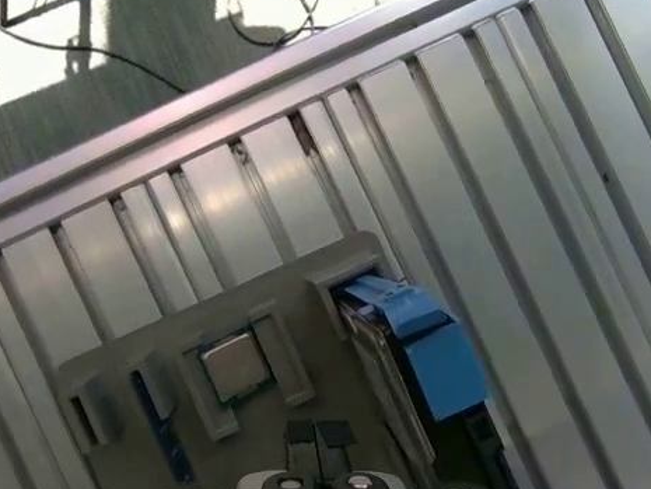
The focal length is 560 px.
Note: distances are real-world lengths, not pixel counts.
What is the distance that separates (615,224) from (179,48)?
102.0 centimetres

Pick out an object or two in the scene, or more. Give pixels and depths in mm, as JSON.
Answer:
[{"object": "bench", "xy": [563, 142], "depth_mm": 355}, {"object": "disk", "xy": [402, 353], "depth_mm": 182}, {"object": "slats", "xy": [493, 128], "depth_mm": 351}, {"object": "square silver chip", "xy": [237, 370], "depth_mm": 315}, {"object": "grey holder", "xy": [283, 289], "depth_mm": 327}]

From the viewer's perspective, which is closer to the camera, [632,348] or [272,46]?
[632,348]

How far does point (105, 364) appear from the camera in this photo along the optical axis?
0.316m

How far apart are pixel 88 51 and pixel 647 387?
1159 millimetres

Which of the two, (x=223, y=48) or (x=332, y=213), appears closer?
(x=332, y=213)

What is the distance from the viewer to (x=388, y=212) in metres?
0.344

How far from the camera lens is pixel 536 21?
0.356 m

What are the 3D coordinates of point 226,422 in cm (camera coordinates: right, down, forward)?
(-5.7, 10.1, 31.5)

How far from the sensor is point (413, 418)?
0.624 ft

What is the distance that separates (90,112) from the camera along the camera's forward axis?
1.134m

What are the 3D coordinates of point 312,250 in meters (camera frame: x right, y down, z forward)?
(-0.008, 0.003, 0.338)

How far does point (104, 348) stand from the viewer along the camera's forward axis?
319mm

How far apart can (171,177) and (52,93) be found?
967mm

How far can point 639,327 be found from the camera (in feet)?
1.177

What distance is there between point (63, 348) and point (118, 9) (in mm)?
1033

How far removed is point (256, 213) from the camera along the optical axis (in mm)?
335

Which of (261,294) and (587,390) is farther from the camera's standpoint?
(587,390)
